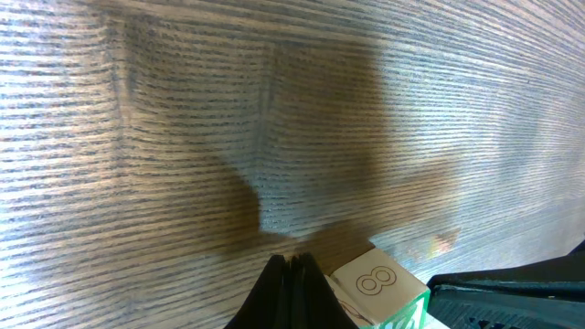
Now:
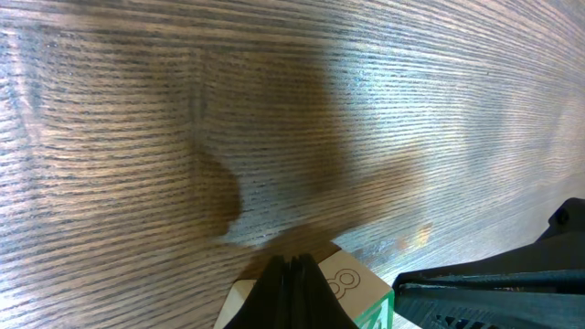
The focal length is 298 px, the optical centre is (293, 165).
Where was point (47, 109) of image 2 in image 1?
[140, 93]
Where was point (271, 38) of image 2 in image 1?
[336, 37]
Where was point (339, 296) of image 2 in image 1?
[375, 292]
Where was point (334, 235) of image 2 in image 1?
[370, 232]
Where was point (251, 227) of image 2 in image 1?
[298, 218]
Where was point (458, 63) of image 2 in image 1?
[501, 70]
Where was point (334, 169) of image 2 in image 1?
[377, 168]
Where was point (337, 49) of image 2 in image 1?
[393, 51]
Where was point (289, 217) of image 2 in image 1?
[332, 212]
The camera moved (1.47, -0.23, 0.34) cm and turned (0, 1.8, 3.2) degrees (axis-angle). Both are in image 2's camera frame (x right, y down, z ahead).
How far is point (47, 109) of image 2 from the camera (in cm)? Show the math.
In image 1: (140, 93)
Lens distortion: small
With the camera's turn undone = (140, 93) rotated by (0, -1.8, -3.2) degrees = (124, 101)
Disparity in x = 124 - 47 = 77 px
Pixels from centre = 124 - 293 = -169 px
Depth = (focal length * move right - pixels from centre * move ahead) / disparity = (298 * 1.47 - (-169) * 0.34) / 77 = (438.06 - (-57.46)) / 77 = 495.52 / 77 = 6.4 cm
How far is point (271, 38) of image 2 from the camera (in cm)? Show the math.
In image 1: (336, 37)
Lens distortion: small
With the camera's turn undone = (336, 37) rotated by (0, -1.8, -3.2) degrees = (319, 36)
Disparity in x = 319 - 271 = 48 px
Pixels from centre = 319 - 293 = 26 px
Depth = (focal length * move right - pixels from centre * move ahead) / disparity = (298 * 1.47 - 26 * 0.34) / 48 = (438.06 - 8.84) / 48 = 429.22 / 48 = 8.9 cm
